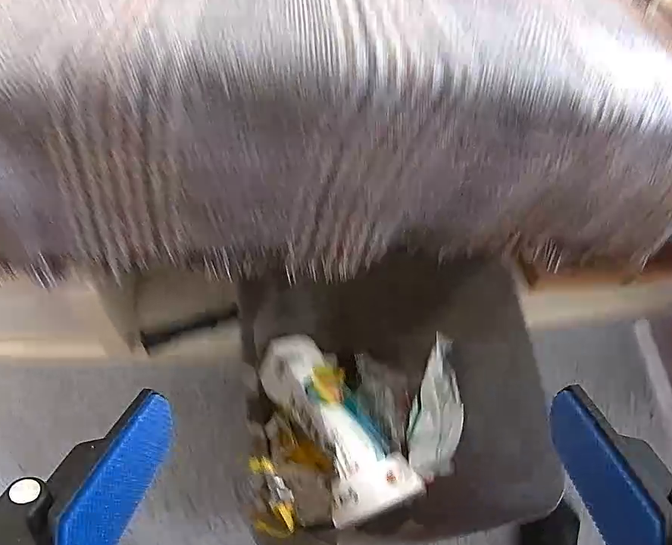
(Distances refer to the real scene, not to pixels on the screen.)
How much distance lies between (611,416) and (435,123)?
52.2 cm

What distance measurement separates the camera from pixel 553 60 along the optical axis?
0.203 metres

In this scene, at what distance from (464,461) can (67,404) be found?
15.61 inches

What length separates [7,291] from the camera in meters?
0.384

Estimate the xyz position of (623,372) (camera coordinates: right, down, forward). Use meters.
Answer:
(0.399, 0.143, 0.554)

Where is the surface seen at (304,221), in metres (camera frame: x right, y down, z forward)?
(-0.017, -0.028, 0.251)

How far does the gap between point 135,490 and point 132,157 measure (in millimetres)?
145

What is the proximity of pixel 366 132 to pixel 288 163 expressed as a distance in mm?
38

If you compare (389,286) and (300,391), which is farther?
(389,286)

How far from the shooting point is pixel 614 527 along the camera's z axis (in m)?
0.068

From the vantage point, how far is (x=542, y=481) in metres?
0.256

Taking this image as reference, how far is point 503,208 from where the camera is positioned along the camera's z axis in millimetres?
267

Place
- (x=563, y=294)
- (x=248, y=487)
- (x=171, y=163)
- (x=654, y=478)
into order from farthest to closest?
(x=563, y=294), (x=248, y=487), (x=171, y=163), (x=654, y=478)

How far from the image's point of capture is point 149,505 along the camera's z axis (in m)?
0.397

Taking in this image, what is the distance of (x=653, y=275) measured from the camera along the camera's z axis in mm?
566

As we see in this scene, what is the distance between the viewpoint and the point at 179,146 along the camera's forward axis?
18.6cm

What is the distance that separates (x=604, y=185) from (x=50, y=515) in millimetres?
306

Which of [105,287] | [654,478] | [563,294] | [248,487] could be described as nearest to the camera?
[654,478]

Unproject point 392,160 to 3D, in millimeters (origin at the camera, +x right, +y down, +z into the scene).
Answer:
(26, -53, 217)

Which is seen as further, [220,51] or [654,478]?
[220,51]

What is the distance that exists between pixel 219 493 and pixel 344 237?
0.306 meters

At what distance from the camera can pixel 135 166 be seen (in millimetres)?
192
